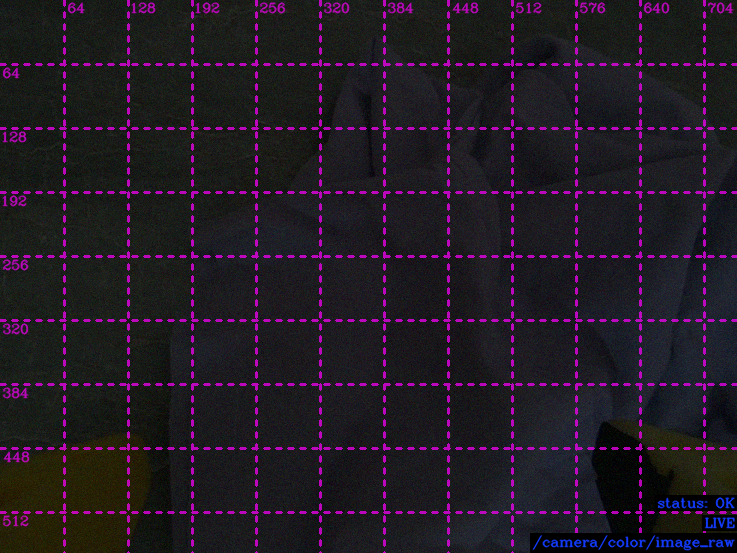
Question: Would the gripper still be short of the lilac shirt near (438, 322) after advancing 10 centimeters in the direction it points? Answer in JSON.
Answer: {"answer": false}

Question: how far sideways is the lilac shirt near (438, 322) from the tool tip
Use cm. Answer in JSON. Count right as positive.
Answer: {"right_cm": 2.4}

